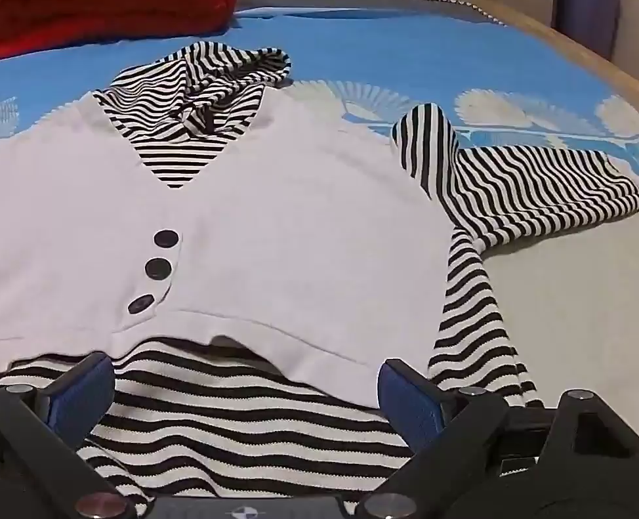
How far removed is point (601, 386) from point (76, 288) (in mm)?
401

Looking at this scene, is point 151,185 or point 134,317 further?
point 151,185

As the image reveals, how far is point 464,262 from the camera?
361mm

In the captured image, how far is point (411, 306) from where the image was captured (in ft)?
1.142

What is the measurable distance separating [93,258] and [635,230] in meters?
0.554

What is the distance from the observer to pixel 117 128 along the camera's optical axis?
1.766ft

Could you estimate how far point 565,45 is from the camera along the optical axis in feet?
3.275

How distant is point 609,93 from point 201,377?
3.064 ft

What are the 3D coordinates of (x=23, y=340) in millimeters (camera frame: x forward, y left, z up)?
(291, 201, -57)

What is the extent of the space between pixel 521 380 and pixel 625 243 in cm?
28.8

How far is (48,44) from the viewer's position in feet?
2.696

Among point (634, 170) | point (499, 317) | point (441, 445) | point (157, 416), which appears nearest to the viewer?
point (441, 445)

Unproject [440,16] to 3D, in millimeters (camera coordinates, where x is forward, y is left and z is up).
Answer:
(1170, -341, 636)

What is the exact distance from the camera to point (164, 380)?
10.96 inches

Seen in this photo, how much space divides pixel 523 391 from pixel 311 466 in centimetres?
13.2

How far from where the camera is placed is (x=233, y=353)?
11.94 inches

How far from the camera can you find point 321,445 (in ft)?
0.868

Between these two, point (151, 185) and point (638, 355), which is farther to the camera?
point (151, 185)

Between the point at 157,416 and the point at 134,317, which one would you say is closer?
the point at 157,416

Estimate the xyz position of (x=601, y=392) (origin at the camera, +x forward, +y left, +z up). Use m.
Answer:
(0.310, -0.211, -0.096)

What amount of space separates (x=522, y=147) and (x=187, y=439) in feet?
1.694

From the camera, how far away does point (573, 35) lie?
1.219 meters

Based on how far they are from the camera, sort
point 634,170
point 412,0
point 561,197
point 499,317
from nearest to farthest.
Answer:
point 499,317
point 561,197
point 634,170
point 412,0
